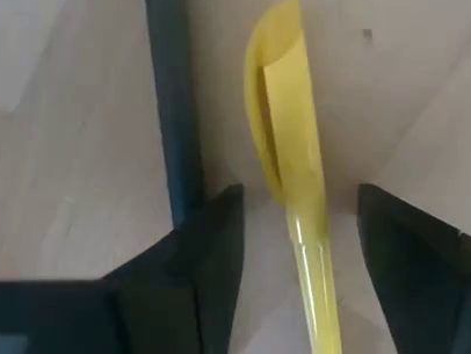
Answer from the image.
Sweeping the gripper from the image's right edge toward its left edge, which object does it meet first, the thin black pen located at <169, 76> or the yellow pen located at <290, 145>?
the yellow pen
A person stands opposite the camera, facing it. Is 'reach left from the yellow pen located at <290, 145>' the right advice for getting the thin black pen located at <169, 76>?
no
